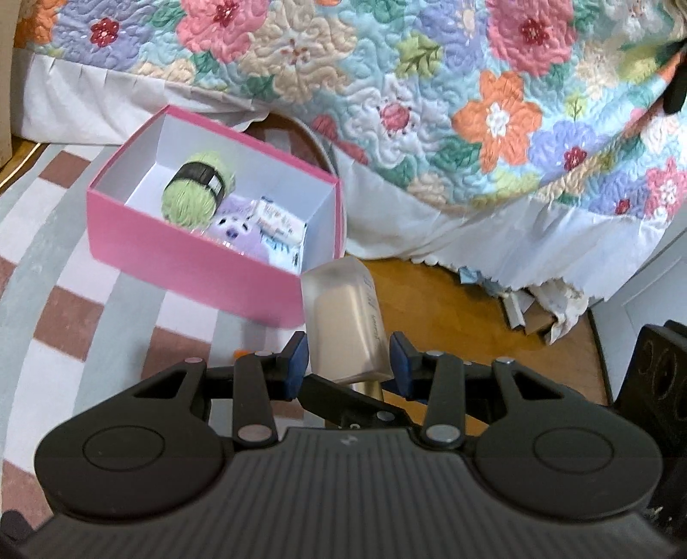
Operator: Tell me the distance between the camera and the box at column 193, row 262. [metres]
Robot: About 0.295 m from the camera.
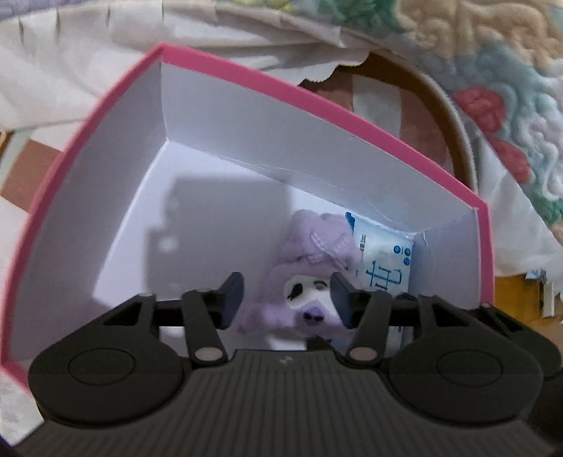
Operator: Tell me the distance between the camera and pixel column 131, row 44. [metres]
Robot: About 0.166 m from the camera.
